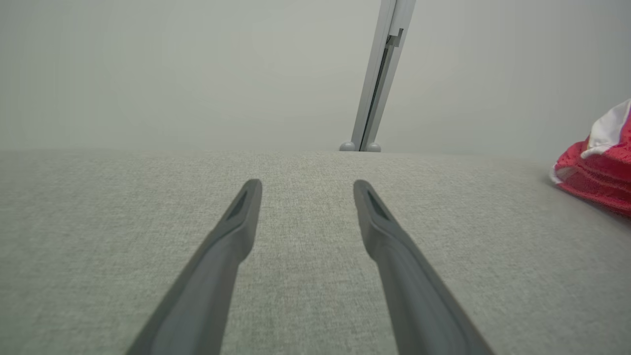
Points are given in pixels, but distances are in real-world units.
Point (144,180) and point (327,103): distance? -> Roughly 41.1 cm.
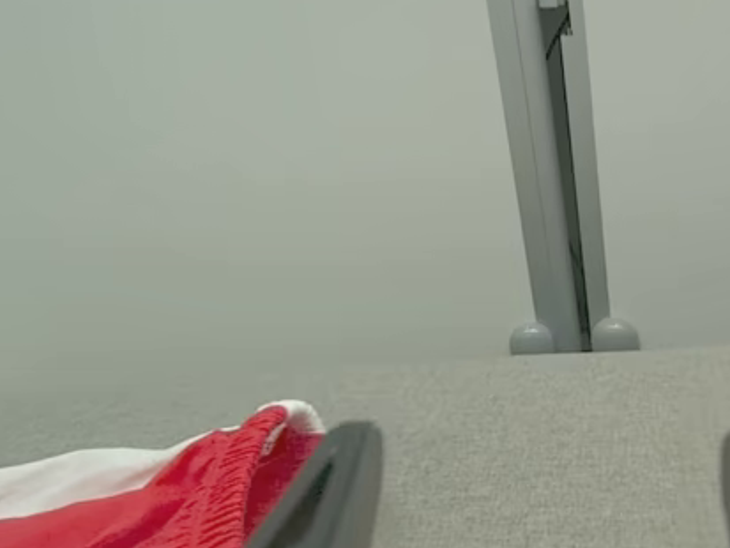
Point (257,167) and point (518,456): distance? -> Roughly 45.2 cm.
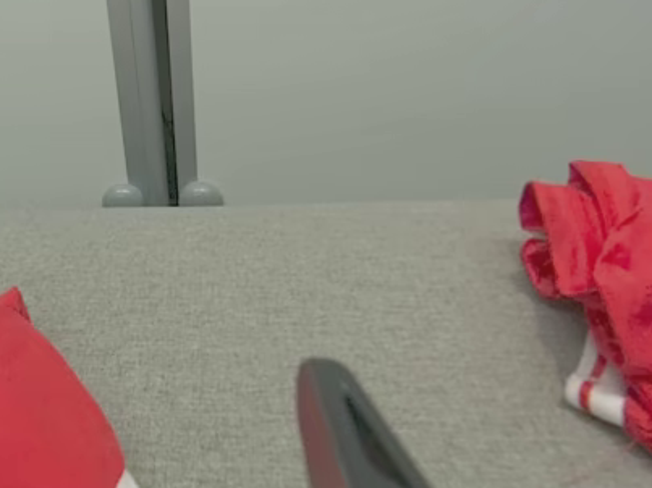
Point (67,20) and point (374,228): distance? -> Roughly 36.1 cm.
